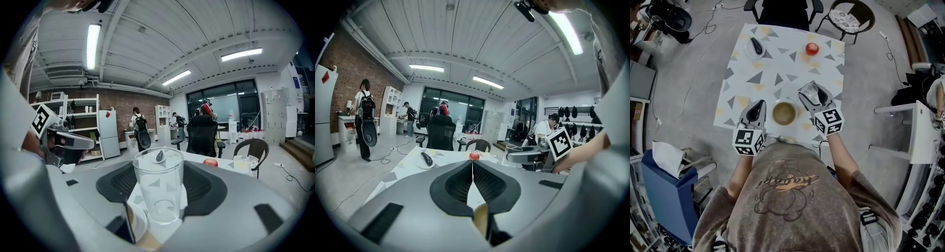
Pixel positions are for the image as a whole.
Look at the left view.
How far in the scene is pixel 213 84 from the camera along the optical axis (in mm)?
2798

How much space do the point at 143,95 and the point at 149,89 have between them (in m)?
0.646

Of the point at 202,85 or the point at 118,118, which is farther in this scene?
the point at 202,85

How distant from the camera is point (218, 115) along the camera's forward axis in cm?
298.4

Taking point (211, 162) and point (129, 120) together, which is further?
point (129, 120)

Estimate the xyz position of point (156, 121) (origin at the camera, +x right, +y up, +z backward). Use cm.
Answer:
(-17.6, 20.1, -392.1)

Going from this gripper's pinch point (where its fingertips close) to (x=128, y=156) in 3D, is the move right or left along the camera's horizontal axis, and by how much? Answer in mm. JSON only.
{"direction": "left", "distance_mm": 1006}

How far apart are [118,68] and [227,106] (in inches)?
178.27

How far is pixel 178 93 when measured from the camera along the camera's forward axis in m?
4.196

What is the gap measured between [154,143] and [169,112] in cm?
206.2

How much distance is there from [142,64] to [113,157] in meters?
3.170

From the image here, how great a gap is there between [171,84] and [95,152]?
419.8 centimetres

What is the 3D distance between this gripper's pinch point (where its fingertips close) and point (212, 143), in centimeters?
119.1

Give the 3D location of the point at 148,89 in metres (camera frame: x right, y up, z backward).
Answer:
(-0.578, 1.959, -3.766)

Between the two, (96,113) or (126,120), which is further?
(126,120)

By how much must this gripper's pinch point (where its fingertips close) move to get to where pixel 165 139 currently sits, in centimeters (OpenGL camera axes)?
(27.5, -67.2, -345.7)

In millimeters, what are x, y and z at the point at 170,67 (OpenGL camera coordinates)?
(347, 1915, -2113)

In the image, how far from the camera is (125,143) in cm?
295.0

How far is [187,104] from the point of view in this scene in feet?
13.413

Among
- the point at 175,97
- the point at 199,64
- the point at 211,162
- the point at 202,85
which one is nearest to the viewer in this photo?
the point at 211,162

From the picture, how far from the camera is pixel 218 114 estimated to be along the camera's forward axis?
9.711 ft

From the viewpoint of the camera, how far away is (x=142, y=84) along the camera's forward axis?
3.225 m

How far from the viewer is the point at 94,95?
84.64 inches

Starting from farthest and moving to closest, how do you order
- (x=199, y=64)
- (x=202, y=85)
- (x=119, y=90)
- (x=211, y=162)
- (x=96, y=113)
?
(x=202, y=85) > (x=119, y=90) > (x=199, y=64) > (x=96, y=113) > (x=211, y=162)

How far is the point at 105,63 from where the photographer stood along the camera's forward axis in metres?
1.573

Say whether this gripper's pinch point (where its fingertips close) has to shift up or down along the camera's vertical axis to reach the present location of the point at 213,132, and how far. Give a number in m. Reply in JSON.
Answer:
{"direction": "down", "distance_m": 0.053}

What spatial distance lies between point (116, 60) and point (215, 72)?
11.807 feet
